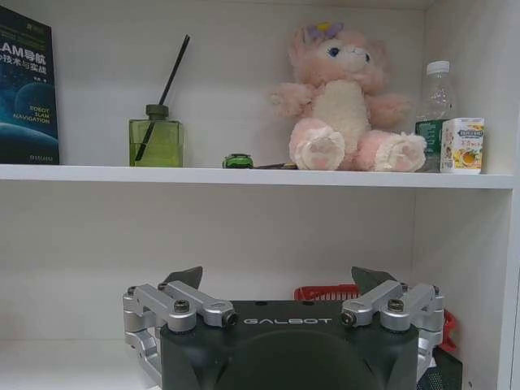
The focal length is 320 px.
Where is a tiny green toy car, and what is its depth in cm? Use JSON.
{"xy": [237, 160], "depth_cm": 45.1}
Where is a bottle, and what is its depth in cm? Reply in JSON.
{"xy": [163, 150], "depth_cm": 58.2}
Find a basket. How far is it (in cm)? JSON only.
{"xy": [344, 292], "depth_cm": 64.4}
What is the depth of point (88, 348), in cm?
60.7
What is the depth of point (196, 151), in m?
0.621
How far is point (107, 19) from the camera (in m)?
0.589
